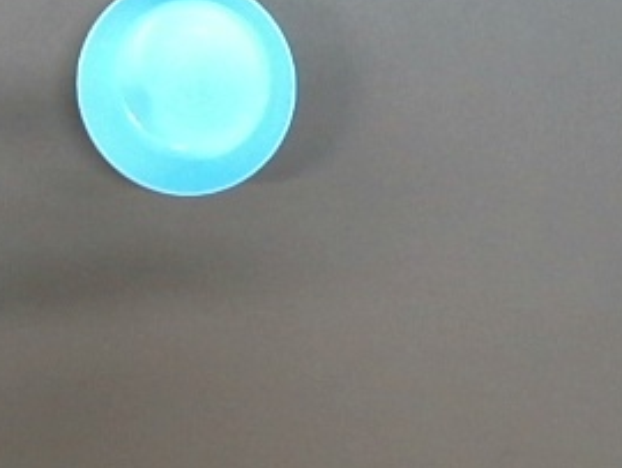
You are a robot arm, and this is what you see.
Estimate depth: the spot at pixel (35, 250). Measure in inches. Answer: 21.6 in
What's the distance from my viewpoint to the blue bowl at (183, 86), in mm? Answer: 522 mm
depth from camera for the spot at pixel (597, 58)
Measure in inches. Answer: 20.8 in
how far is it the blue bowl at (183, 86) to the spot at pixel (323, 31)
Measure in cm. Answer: 8.8 cm
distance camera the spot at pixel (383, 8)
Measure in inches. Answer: 20.4 in
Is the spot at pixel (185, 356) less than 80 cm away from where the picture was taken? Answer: Yes
